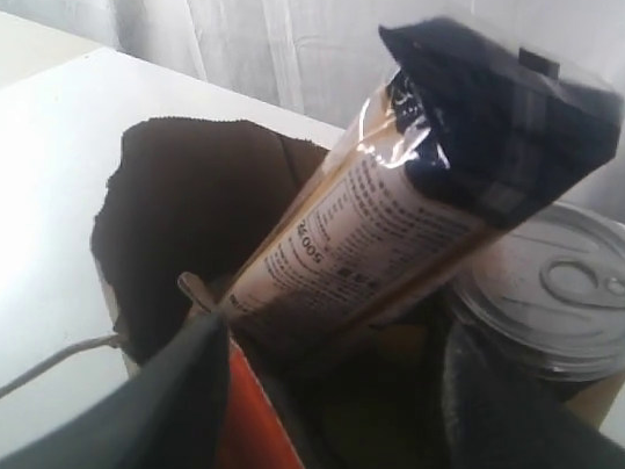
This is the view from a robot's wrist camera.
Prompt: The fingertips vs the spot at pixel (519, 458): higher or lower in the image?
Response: Higher

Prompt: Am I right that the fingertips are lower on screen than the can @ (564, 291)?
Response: Yep

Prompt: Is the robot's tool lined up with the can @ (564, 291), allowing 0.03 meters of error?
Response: Nope

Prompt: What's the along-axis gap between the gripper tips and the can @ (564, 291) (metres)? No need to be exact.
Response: 0.07

